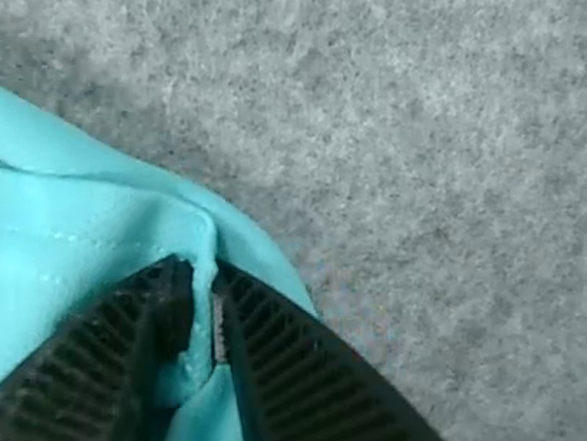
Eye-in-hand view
Q1. How far back from the lens is the spot at pixel x=59, y=226?
A1. roughly 11.8 centimetres

Q2. The spot at pixel x=470, y=145 from the spot at pixel x=104, y=53, distance?
A2. roughly 7.6 centimetres

Q3. How far is the spot at pixel x=470, y=145 from where the picture was taken?
A3. roughly 13.6 centimetres

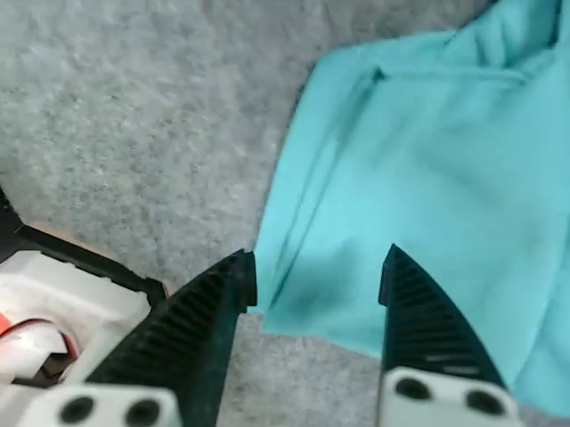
Q4. How far back from the lens is the spot at pixel x=558, y=62?
A4. roughly 10.8 centimetres

Q5. The spot at pixel x=261, y=335 from the spot at pixel x=198, y=354, distance?
A5. roughly 9.3 centimetres

Q6. How far is the spot at pixel x=280, y=237 from where the picture was taken?
A6. roughly 14.7 centimetres

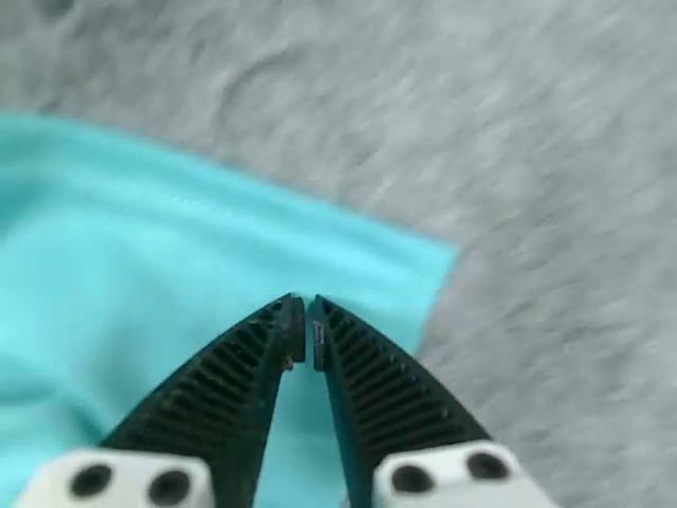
Q7. How far back from the lens is the spot at pixel x=425, y=70?
A7. roughly 11.0 centimetres

Q8. The spot at pixel x=136, y=143 from the spot at pixel x=101, y=231, distance?
A8. roughly 2.3 centimetres

Q9. How far is the spot at pixel x=635, y=40 from where the picture was taken?
A9. roughly 11.3 centimetres

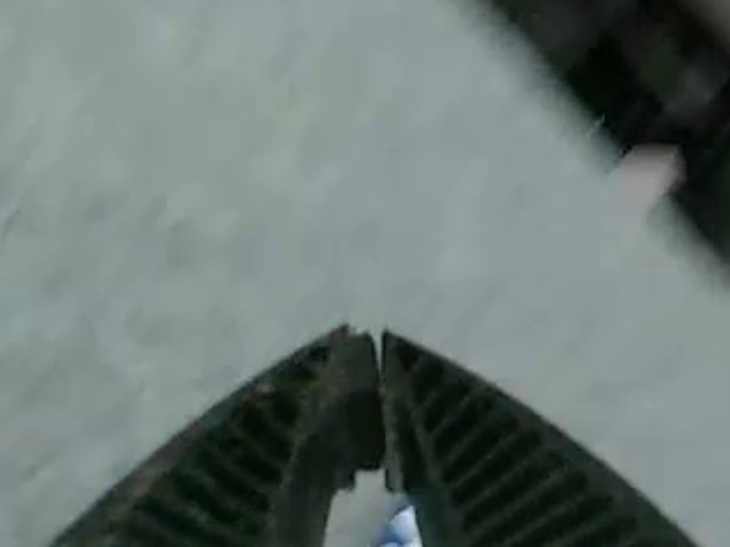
Q10. How far back from the lens is the spot at pixel x=92, y=541?
A10. roughly 9.7 centimetres

Q11. The spot at pixel x=434, y=229 from the spot at pixel x=174, y=203, distance?
A11. roughly 10.3 centimetres

Q12. How far is the spot at pixel x=174, y=203 from where the picture was taken?
A12. roughly 34.2 centimetres

